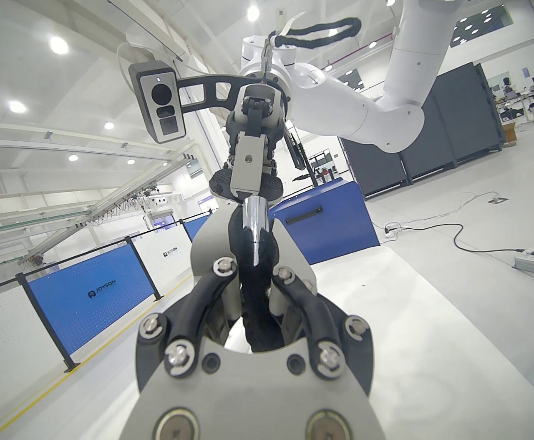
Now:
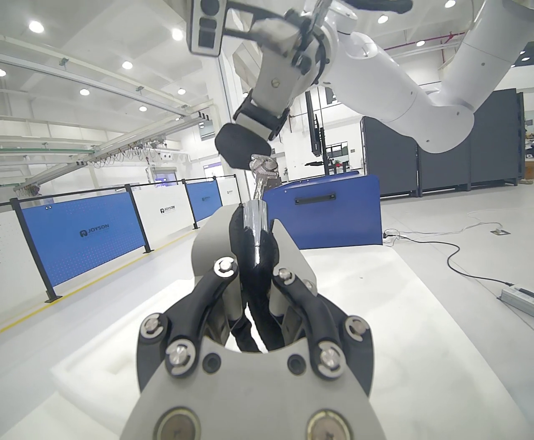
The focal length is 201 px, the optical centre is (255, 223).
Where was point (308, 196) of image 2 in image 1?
[296, 214]
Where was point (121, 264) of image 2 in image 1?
[134, 317]
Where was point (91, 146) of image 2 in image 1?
[87, 206]
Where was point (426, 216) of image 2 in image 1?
[422, 202]
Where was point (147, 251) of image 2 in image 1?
[158, 298]
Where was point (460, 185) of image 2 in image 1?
[447, 164]
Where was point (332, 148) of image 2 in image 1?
[316, 158]
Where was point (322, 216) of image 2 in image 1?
[314, 230]
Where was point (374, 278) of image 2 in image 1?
[375, 282]
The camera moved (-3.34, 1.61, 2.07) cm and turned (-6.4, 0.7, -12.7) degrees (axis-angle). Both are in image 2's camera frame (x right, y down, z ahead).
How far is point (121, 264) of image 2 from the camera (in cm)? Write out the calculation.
Same point in image 1: (134, 317)
Lens distortion: small
Corrected for the turn = (134, 317) rotated by (6.4, -0.7, 12.7) degrees = (120, 264)
Disparity in x = 120 − 121 = -1 px, too small to triangulate
Estimated depth ≈ 307.1 cm
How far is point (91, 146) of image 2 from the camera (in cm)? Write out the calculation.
Same point in image 1: (87, 206)
Lens distortion: too large to triangulate
Estimated depth ≈ 590.9 cm
